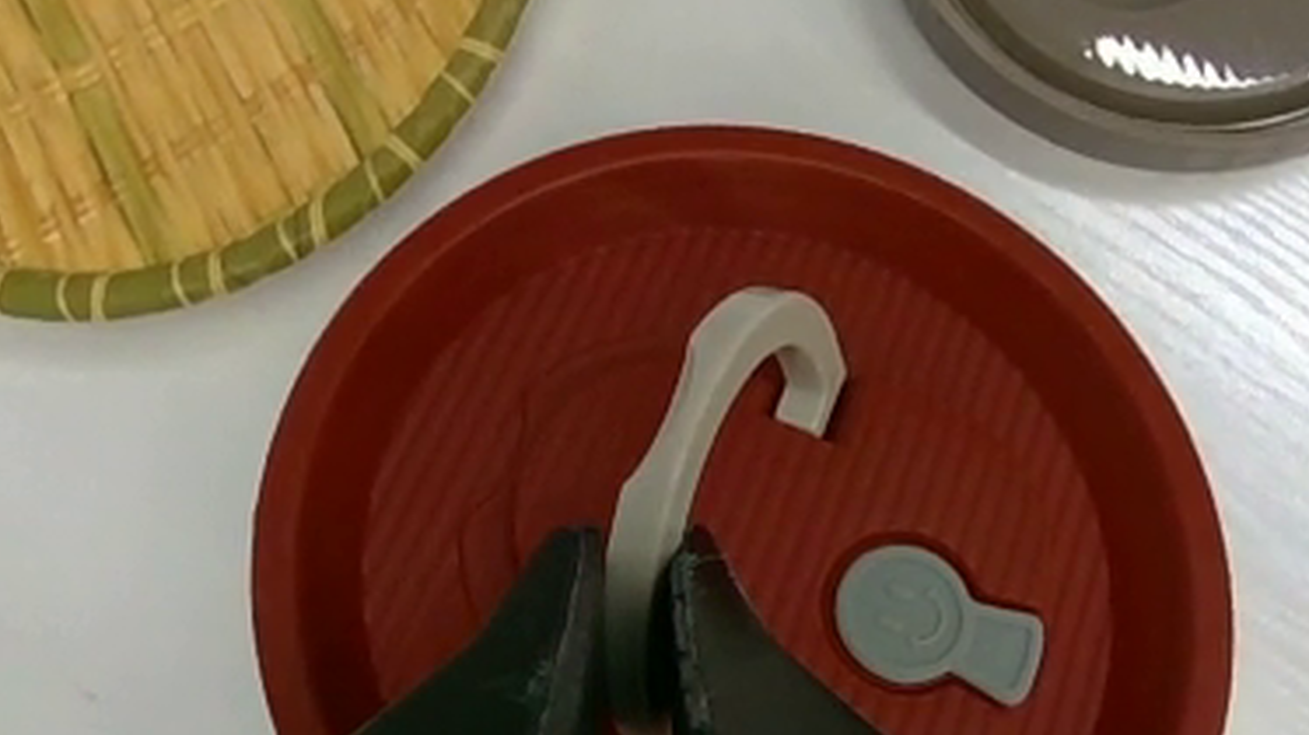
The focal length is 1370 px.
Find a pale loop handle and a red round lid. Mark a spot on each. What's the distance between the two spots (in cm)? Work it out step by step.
Pale loop handle: pixel (761, 323), depth ≈ 14.8 cm
Red round lid: pixel (481, 400), depth ≈ 16.8 cm
Difference across the image ≈ 3.3 cm
Depth difference = 16.8 - 14.8 = 2.0 cm
Distance = √(difference across the image² + depth difference²) = √(3.3² + 2.0²) = 3.9 cm
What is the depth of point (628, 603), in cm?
13.3
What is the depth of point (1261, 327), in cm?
24.4
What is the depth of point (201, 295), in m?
0.248
